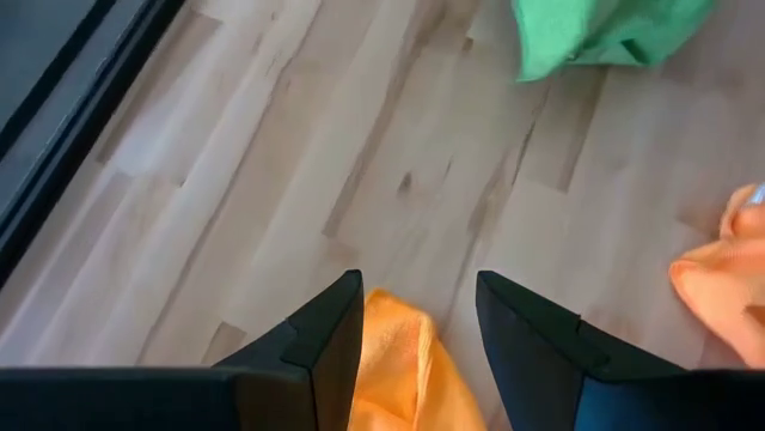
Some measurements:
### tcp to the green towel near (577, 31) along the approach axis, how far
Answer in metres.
0.224

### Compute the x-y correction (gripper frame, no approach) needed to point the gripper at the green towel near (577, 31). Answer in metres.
right 0.133 / up 0.089

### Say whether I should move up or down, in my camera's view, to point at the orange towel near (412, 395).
down

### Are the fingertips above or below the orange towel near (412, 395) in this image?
above

